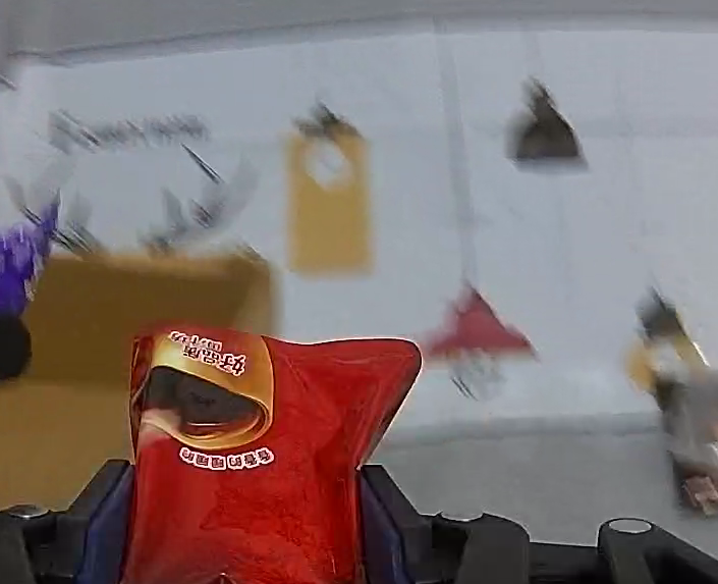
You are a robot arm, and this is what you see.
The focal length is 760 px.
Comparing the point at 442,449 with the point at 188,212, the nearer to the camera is the point at 442,449.
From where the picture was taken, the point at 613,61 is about 57.8 cm away.
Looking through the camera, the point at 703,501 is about 40.9 cm away.
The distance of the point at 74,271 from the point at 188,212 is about 13.9 cm.
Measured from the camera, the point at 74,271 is 45.6 cm away.
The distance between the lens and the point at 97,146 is 58.6 cm.
